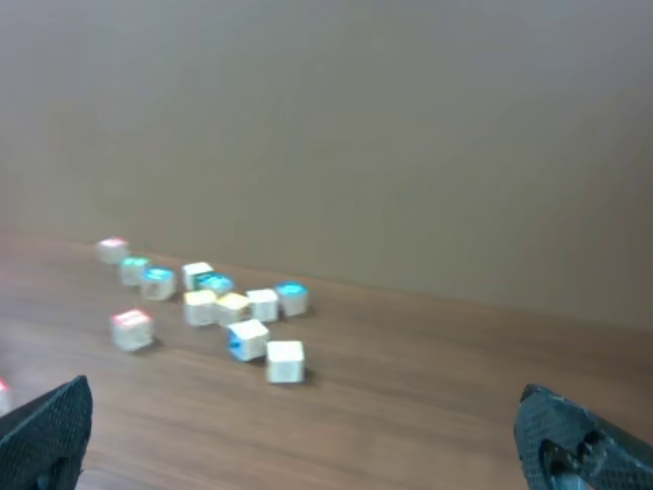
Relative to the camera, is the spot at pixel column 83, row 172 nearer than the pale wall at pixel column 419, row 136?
No.
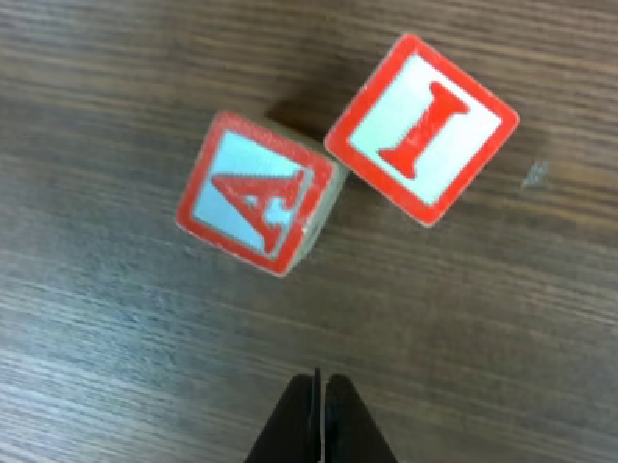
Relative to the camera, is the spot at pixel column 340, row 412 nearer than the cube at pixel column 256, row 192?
Yes.
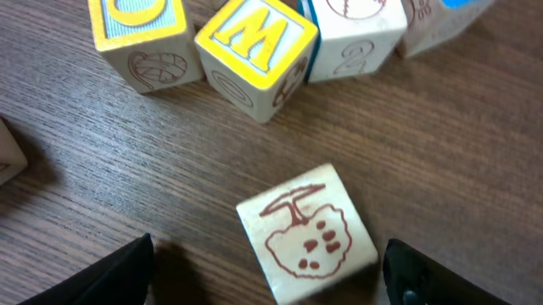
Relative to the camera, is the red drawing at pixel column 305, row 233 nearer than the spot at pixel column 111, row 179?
Yes.
